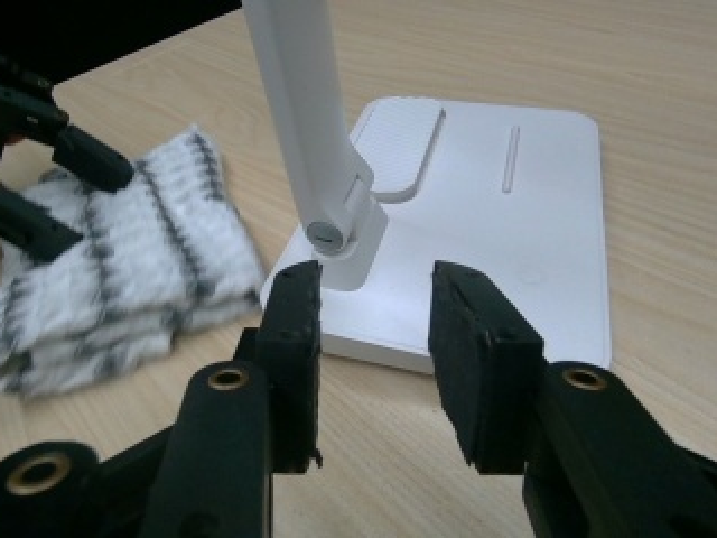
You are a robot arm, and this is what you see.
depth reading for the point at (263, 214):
24.5 cm
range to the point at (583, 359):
14.6 cm
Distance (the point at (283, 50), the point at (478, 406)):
10.2 cm
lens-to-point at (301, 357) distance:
7.2 cm
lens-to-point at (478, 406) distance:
7.7 cm
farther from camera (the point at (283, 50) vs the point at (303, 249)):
The point at (303, 249)
